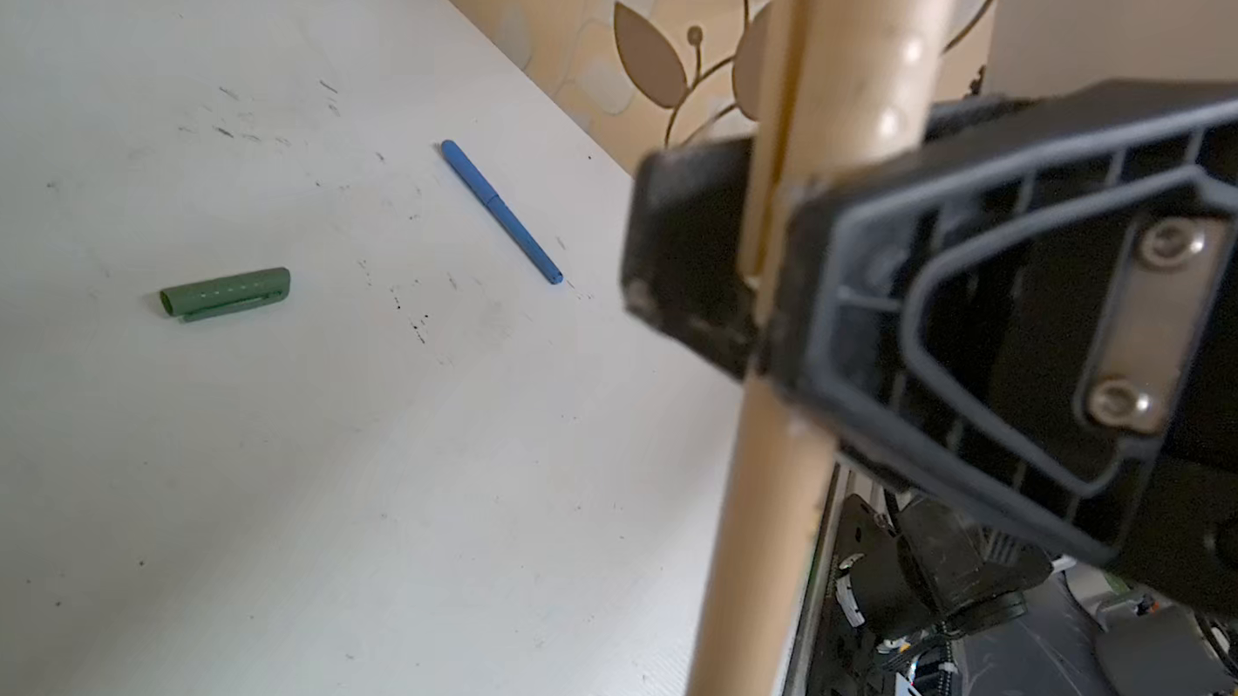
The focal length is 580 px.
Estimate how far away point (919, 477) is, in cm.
7.1
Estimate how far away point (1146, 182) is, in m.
0.07
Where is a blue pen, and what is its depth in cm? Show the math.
Position in the image: (468, 172)
Endpoints: (443, 142), (560, 282)
Span in the image = √((560 − 443)² + (282 − 142)²) = 182 px
True span ≈ 14.0 cm
Distance from the camera = focal length × true span ÷ span in the image = 580 × 14.0 ÷ 182 = 44.6 cm
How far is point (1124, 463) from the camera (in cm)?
8.7
